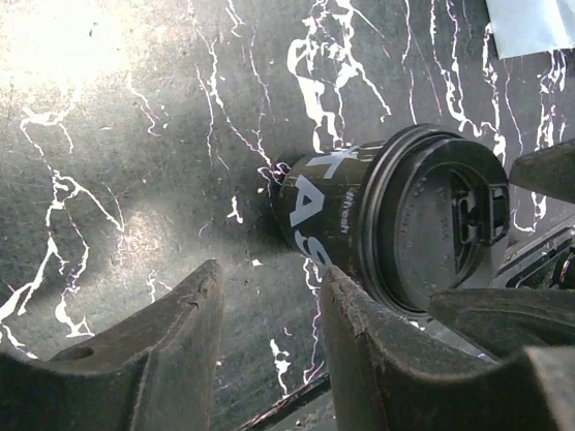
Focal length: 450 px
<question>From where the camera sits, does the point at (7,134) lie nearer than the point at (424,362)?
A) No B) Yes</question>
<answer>A)</answer>
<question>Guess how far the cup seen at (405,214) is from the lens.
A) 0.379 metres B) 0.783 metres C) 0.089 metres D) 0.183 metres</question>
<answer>D)</answer>
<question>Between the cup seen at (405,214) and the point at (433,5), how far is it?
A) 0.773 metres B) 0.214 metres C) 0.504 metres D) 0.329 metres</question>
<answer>B)</answer>
